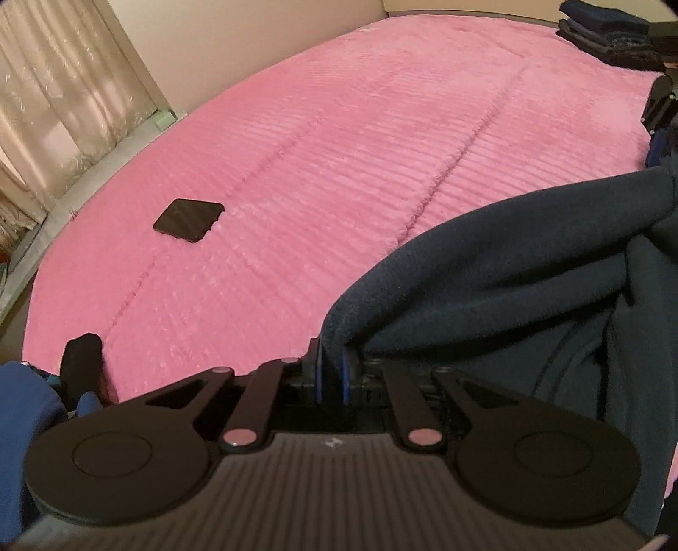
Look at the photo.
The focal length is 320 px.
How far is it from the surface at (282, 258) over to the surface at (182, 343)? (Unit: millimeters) About 137 mm.
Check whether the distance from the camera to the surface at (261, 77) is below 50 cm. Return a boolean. False
